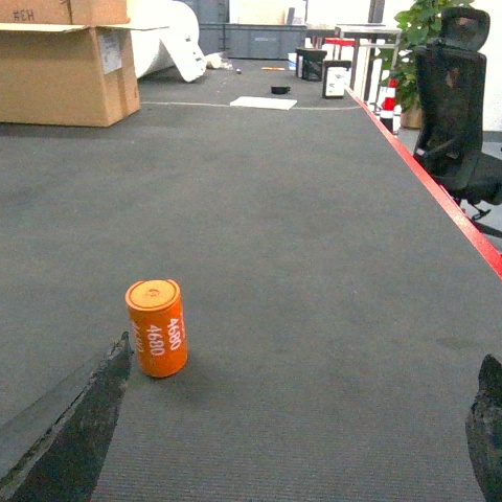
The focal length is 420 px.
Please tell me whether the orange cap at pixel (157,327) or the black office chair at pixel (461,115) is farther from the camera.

the black office chair

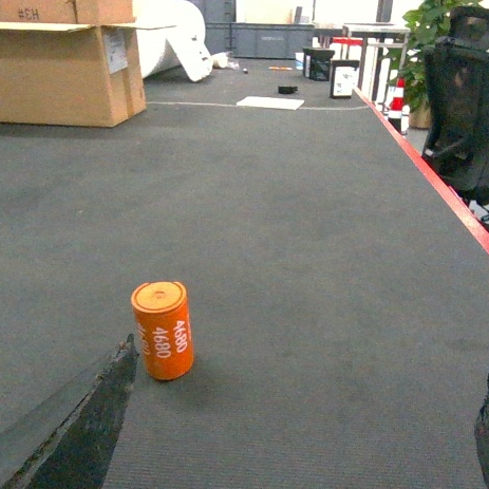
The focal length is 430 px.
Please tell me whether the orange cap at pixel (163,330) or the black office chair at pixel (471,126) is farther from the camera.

the black office chair

